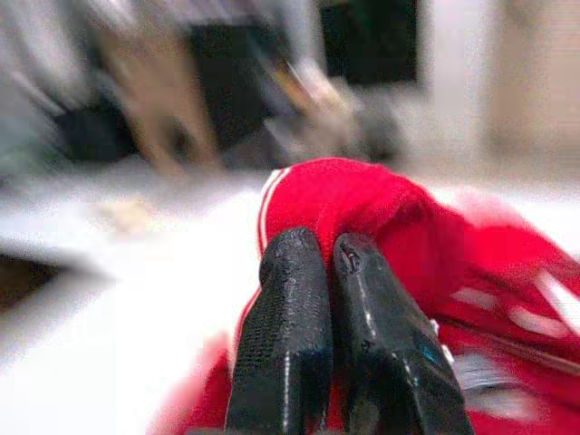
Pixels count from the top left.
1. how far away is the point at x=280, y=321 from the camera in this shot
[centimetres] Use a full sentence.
The point at x=280, y=321 lies at roughly 6.1 cm from the camera.
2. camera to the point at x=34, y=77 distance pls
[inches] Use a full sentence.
The depth of the point at x=34, y=77 is 35.8 in.
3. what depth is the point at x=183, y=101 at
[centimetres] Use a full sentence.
From the viewpoint of this photo, the point at x=183, y=101 is 77.5 cm away.
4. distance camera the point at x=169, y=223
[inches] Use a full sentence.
The point at x=169, y=223 appears at a camera distance of 23.1 in.
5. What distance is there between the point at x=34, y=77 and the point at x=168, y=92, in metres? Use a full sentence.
The distance of the point at x=34, y=77 from the point at x=168, y=92 is about 0.413 m.
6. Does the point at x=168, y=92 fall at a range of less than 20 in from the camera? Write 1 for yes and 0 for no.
0
